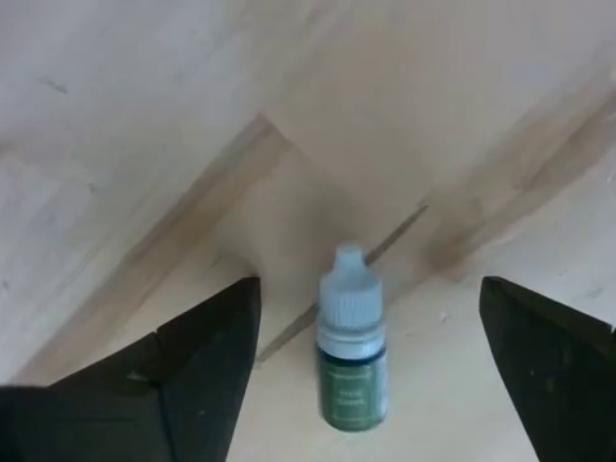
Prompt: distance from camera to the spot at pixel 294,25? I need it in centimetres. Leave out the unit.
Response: 8.8

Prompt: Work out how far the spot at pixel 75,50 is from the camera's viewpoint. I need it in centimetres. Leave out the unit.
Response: 8.9

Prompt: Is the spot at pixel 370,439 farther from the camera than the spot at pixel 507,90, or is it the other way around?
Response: spot at pixel 370,439

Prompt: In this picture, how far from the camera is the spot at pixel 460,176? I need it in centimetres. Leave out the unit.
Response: 10.1

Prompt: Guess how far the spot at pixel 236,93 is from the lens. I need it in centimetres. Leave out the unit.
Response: 9.3

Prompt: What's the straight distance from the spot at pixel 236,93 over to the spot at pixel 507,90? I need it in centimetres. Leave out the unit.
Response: 6.2

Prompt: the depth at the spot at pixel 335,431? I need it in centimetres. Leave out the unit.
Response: 13.2

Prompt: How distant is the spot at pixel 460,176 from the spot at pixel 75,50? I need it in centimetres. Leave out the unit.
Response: 8.9

